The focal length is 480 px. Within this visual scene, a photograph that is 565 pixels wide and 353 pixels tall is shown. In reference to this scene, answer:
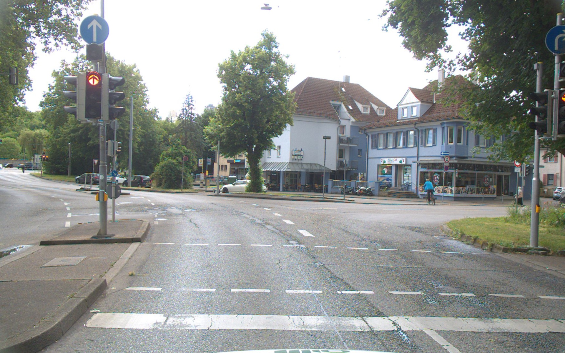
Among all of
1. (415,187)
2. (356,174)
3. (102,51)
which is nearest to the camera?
(102,51)

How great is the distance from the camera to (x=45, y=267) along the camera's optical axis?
7504 millimetres

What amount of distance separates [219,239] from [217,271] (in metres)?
3.57

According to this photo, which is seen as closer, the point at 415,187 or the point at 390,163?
the point at 415,187

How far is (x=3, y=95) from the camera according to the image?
3530 centimetres

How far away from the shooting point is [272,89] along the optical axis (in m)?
34.1

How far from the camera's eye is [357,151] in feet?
201

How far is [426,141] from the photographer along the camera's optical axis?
154 ft

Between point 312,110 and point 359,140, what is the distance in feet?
25.2

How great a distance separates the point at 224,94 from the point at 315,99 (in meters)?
26.7

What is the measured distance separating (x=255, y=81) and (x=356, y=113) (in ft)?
99.3

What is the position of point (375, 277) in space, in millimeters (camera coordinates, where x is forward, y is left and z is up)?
(7312, -1366, -1520)

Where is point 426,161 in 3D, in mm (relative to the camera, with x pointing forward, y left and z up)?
(45441, -13360, 1141)

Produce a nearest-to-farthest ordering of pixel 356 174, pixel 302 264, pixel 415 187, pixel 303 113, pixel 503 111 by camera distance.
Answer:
1. pixel 302 264
2. pixel 503 111
3. pixel 415 187
4. pixel 303 113
5. pixel 356 174

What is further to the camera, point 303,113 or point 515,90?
point 303,113

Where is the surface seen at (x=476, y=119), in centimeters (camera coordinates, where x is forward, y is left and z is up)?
(1520, -607, 165)

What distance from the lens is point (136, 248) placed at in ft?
30.4

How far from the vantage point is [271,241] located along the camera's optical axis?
1093cm

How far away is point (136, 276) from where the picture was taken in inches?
273

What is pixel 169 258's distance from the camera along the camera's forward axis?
8.47 meters

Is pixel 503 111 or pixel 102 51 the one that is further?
pixel 503 111

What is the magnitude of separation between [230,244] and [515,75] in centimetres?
980

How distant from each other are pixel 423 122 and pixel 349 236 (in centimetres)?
3649
